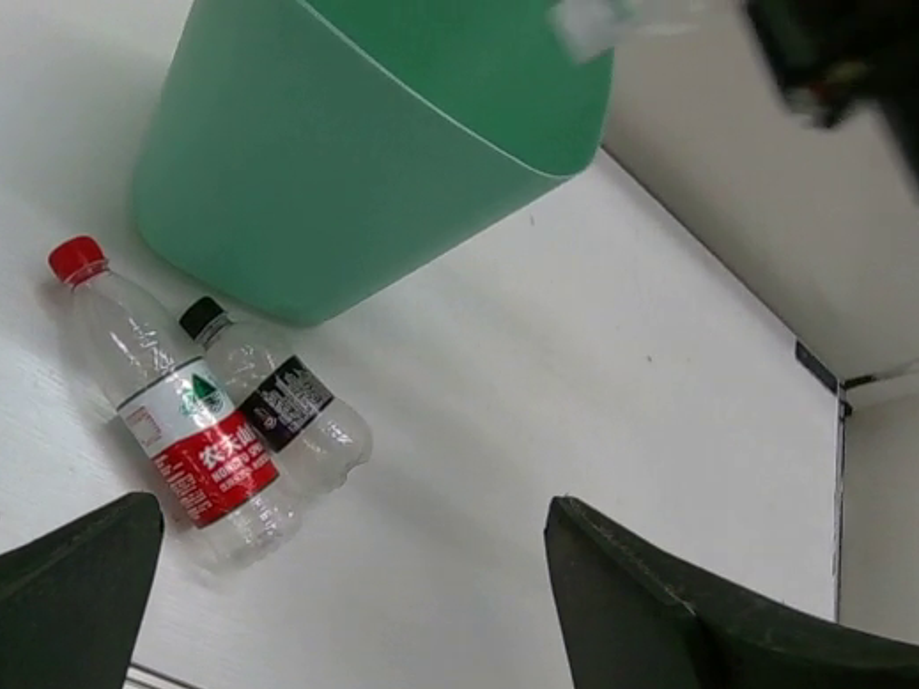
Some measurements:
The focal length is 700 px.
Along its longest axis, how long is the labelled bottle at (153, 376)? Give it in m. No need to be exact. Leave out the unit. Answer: 0.23
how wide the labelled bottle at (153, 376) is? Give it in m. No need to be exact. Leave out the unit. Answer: 0.06
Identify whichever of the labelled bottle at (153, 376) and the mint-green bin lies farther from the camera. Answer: labelled bottle
